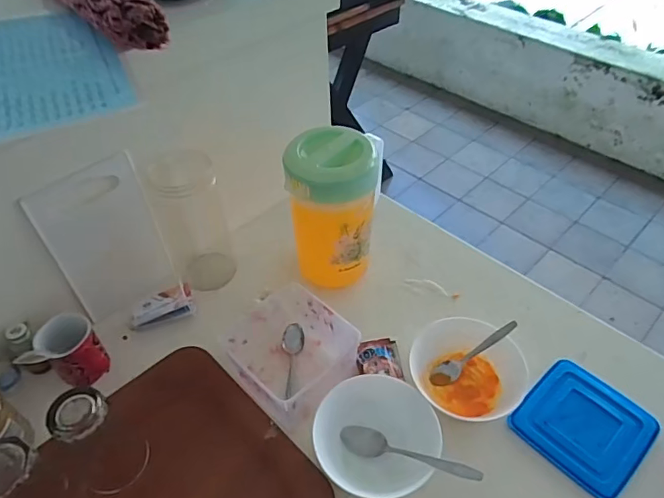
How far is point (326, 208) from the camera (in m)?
0.687
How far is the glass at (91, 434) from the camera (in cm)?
55.6
